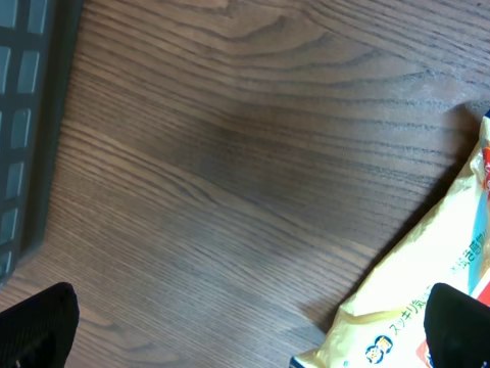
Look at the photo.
Query: distance left right from fingers to the packet?
Result: Measured left/right from the fingertips, the packet sits 13.9 centimeters to the right.
Query: How far in front of the tool tip does the packet sit along the approach axis, ignoring sideways offset?
Result: For the fingertips to be even with the packet, the arm must advance 8.3 centimeters.
